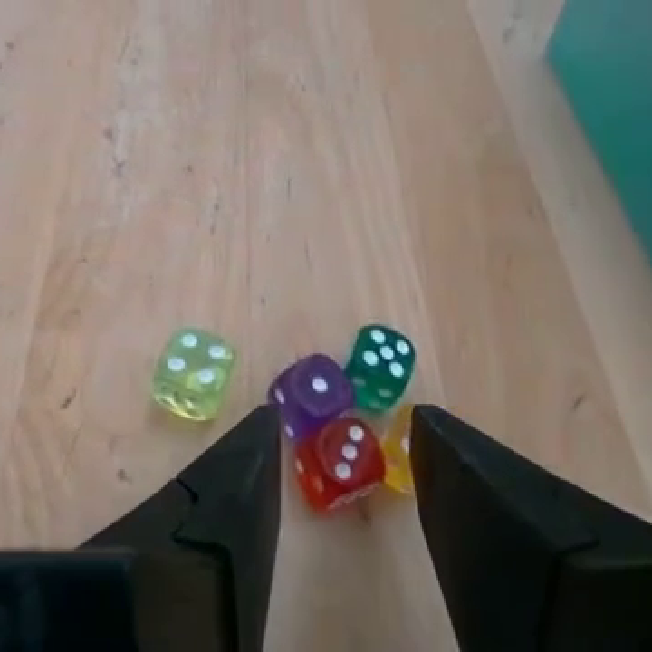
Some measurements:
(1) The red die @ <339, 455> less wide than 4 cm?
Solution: Yes
